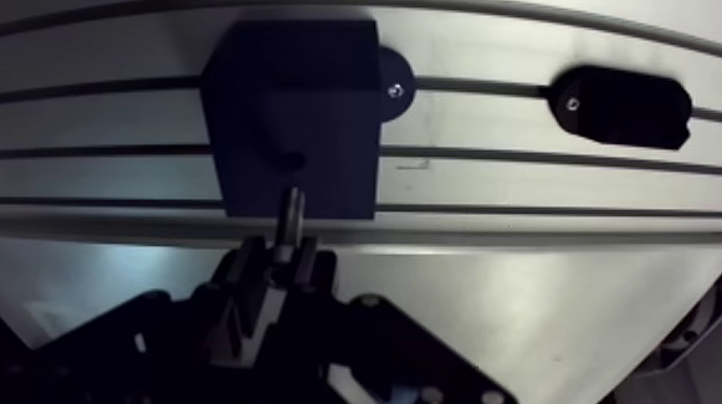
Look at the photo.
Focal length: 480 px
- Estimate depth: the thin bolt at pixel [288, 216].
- roughly 18.7 cm
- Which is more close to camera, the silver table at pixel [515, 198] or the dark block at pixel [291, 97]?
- the dark block
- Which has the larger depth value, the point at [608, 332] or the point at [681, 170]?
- the point at [608, 332]
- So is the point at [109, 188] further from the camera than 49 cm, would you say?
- no
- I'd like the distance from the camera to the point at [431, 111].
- roughly 27.2 cm
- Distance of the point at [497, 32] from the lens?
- roughly 23.5 cm
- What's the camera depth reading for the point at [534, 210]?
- roughly 33.5 cm
